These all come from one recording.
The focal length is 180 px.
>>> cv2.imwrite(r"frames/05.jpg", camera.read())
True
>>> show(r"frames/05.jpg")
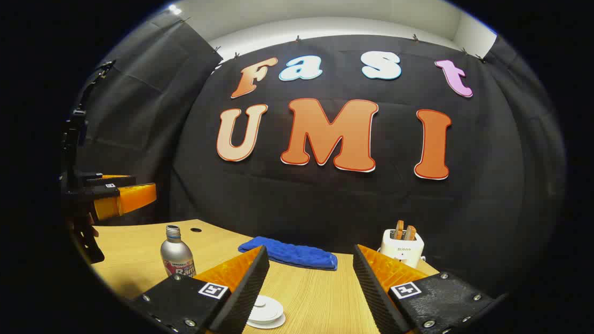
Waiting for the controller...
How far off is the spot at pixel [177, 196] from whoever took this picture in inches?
37.8 inches
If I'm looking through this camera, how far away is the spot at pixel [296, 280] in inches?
15.7 inches
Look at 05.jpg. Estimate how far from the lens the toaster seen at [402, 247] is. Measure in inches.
12.8 inches
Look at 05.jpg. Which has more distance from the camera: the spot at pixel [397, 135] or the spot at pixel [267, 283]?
the spot at pixel [397, 135]
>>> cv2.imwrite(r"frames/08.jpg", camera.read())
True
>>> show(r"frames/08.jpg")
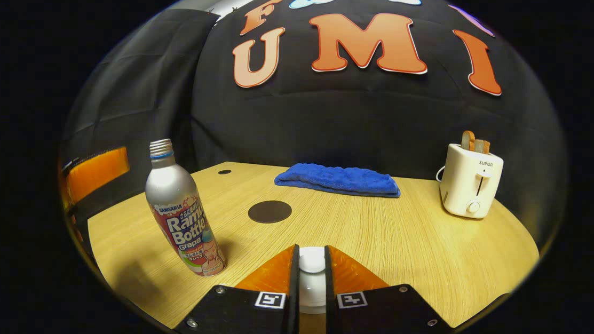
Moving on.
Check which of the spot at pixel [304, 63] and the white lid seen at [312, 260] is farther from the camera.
the spot at pixel [304, 63]
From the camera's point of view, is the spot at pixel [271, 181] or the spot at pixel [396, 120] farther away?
the spot at pixel [271, 181]
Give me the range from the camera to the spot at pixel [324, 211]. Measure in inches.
13.9 inches
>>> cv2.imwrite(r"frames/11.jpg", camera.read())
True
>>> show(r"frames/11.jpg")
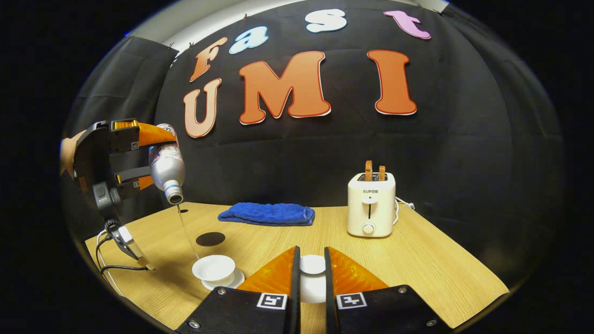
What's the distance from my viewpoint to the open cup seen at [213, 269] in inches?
8.3 inches
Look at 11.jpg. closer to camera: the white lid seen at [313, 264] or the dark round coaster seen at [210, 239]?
the white lid
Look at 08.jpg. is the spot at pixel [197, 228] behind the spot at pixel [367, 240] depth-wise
nope
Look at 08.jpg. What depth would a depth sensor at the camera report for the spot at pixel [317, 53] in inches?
19.1 inches
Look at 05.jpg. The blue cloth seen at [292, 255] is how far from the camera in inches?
21.4 inches
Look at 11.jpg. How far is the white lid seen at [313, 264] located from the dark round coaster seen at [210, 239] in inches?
18.0 inches
